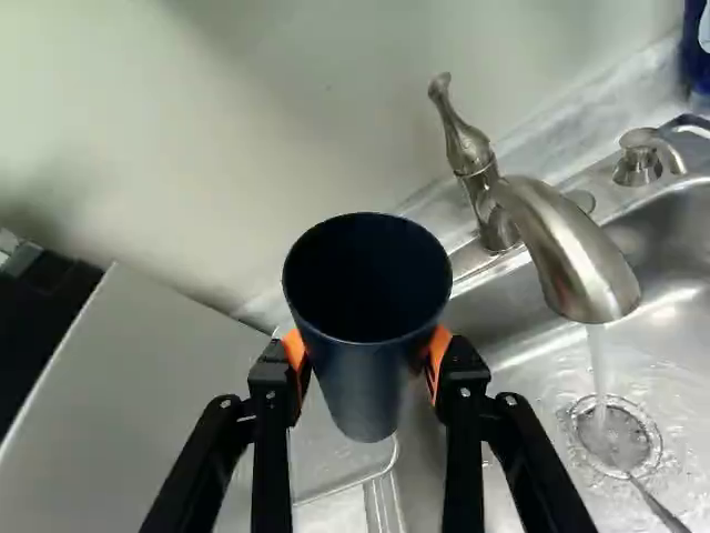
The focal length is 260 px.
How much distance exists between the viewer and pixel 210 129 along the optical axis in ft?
1.11

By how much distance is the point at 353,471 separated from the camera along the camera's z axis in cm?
35.0

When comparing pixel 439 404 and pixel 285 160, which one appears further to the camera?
pixel 285 160

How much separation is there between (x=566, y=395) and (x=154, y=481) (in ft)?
1.96

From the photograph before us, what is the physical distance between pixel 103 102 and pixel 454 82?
429mm

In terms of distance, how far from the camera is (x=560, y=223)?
171 mm

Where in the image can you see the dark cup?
(362, 382)

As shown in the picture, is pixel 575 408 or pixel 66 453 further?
pixel 575 408

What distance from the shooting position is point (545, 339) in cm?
48.3

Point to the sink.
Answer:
(527,389)

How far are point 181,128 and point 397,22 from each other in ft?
0.95

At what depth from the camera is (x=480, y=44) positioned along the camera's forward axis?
0.32 meters

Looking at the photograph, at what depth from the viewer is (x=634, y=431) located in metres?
0.38

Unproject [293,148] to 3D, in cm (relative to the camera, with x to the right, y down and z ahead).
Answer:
(-10.1, -18.1, 37.2)

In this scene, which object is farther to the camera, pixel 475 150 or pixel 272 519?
pixel 475 150

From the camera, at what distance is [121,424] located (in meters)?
0.29

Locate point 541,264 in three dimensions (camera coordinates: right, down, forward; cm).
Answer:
(11.9, -0.8, 17.8)

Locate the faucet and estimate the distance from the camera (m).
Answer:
[555, 249], 0.171 m

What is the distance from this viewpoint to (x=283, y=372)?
12.9 cm

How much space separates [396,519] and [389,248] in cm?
33.6
